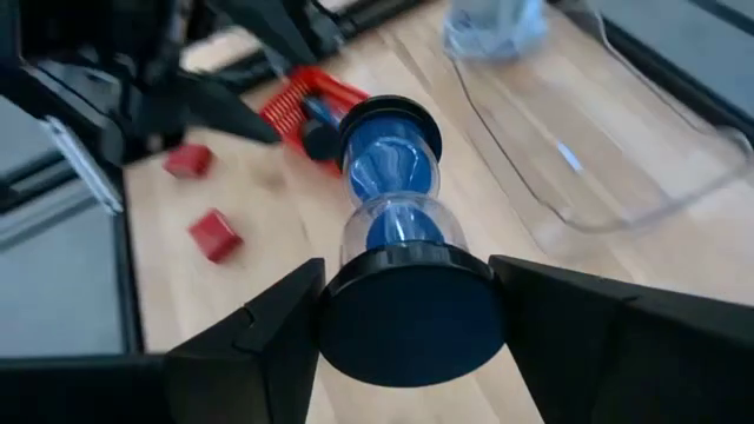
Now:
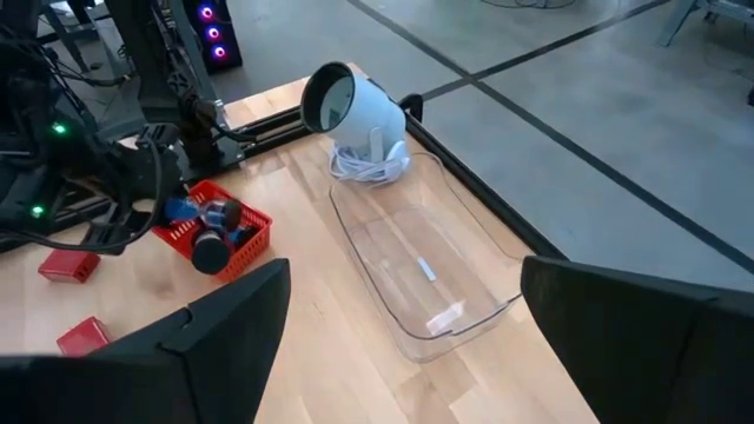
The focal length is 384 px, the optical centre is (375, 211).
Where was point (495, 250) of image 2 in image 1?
[664, 133]
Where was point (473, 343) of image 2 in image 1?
[634, 242]
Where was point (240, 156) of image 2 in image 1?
[340, 39]
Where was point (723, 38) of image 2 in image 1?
out of view
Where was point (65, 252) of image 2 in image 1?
[184, 150]
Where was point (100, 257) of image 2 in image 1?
[213, 154]
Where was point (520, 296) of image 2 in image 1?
[700, 188]
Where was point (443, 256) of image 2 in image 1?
[591, 142]
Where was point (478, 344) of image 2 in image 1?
[641, 245]
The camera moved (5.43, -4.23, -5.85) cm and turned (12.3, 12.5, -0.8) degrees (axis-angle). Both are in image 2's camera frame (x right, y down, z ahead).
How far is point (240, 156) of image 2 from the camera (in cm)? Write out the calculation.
Same point in image 1: (340, 39)
Lens distortion: small
With the camera's turn undone = (340, 39) rotated by (-12.3, -12.5, 0.8) degrees = (260, 125)
Parallax in y = 125 − 156 = -31 px
Pixels from centre = 125 − 211 = -86 px
Depth = (focal length × move down − pixels from centre × move ahead) ÷ parallax = (384 × (-4.23) − (-86) × (-5.85)) ÷ (-31) = (-1624.32 − 503.1) ÷ (-31) = -2127.42 ÷ (-31) = 68.6 cm
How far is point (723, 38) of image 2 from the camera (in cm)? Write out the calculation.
Same point in image 1: out of view, so can't triangulate
Estimated depth ≈ 262.5 cm
